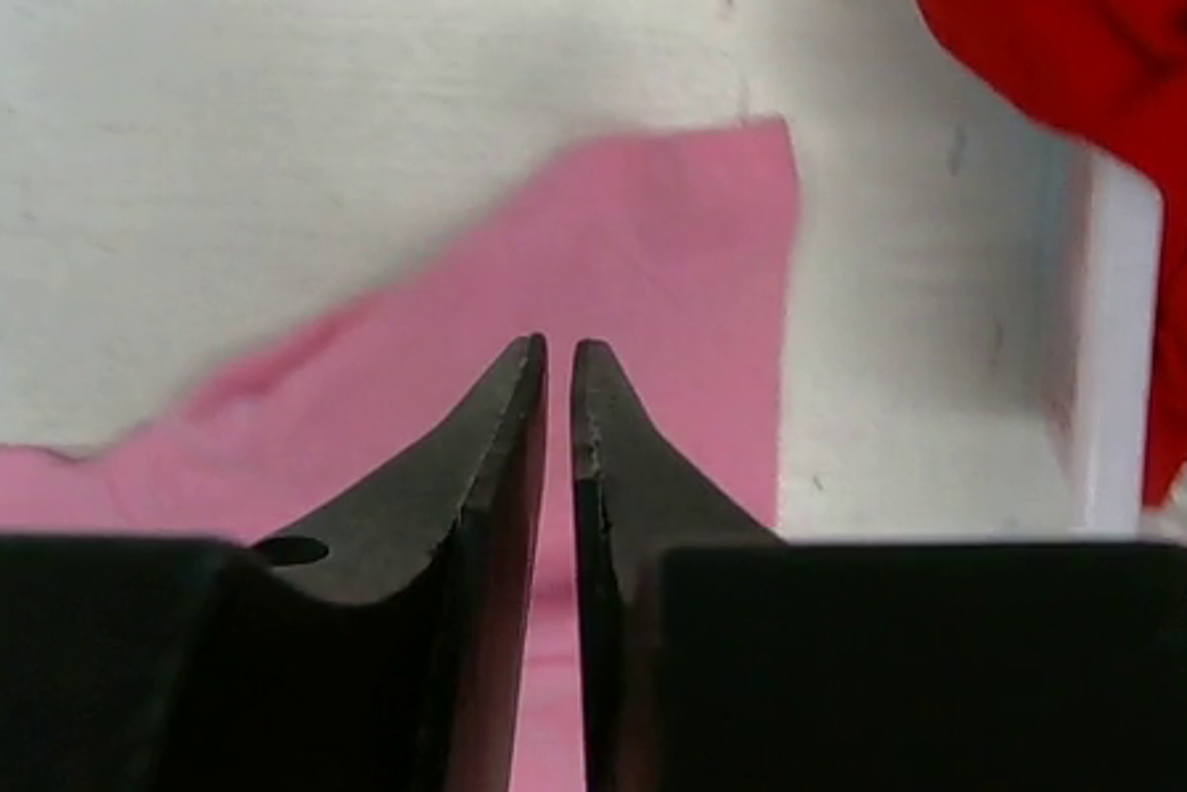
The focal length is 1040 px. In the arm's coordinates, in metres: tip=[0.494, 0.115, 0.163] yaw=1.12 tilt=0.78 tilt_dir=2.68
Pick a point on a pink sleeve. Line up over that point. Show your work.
Pink sleeve: at (655, 258)
Spot straight below the gripper: (571, 249)
Offset right in the image ≈ 0.023 m
Offset up in the image ≈ -0.002 m
Image right, in the arm's axes = (cos(yaw), sin(yaw)) = (cos(1.12), sin(1.12)) = (0.436, 0.900)
Image up, in the arm's axes = (-sin(yaw), cos(yaw)) = (-0.900, 0.436)
Move = offset right * image right + offset up * image up = 0.023 * (0.436, 0.900) + (-0.002) * (-0.900, 0.436) = (0.012, 0.020) m
Target = tip + move = (0.494, 0.115) + (0.012, 0.020) = (0.506, 0.135) m
Distance to move = sqrt(0.012^2 + 0.020^2) = 0.023 m
Lined up already (within 0.02 m)? 0.023 >= 0.02, so no
